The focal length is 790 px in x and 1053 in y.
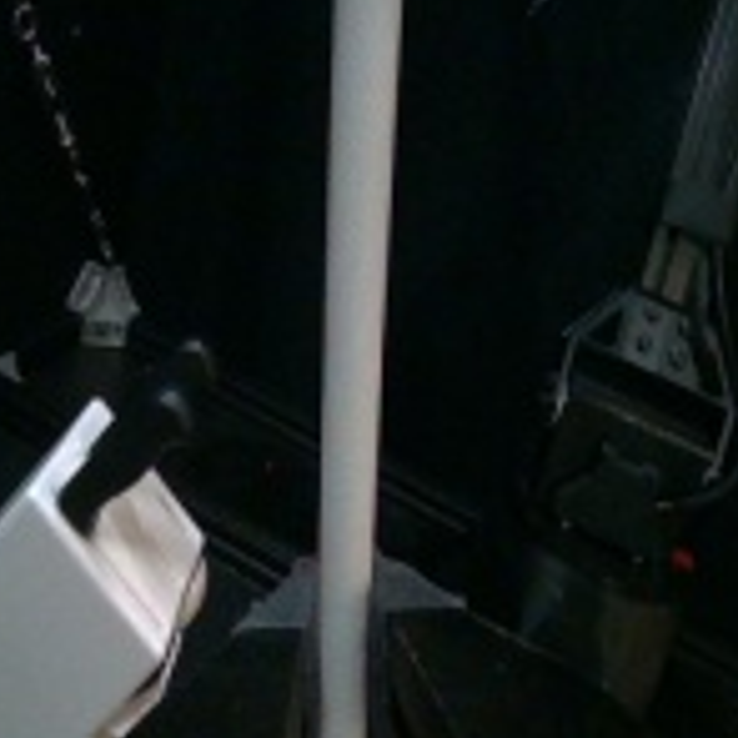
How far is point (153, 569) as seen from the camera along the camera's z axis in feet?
1.039

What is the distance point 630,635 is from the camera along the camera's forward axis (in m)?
0.483

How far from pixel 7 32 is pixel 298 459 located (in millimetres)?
326

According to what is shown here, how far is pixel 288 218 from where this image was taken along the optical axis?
28.94 inches

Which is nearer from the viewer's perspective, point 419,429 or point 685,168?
point 685,168

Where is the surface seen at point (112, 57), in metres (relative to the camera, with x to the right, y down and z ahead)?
(-0.214, -0.194, 0.662)

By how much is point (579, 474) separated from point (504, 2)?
332mm

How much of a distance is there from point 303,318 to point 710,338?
363 millimetres

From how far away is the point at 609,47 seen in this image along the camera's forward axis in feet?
2.187

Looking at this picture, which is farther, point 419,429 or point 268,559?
point 419,429

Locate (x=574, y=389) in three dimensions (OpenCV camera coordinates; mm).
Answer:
(129, 10, 507)

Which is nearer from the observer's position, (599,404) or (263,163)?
(599,404)

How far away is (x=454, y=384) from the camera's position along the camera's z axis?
2.434 feet

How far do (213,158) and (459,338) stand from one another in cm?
25.9

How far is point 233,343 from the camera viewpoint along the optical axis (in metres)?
0.769

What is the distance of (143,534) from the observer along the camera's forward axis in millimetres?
324

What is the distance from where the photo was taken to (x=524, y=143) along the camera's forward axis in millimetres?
696

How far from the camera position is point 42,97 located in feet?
1.933

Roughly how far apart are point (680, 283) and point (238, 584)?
0.327m

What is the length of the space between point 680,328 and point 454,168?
0.854 feet

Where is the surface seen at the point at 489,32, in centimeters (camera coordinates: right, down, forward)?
(10.0, -21.1, 69.0)
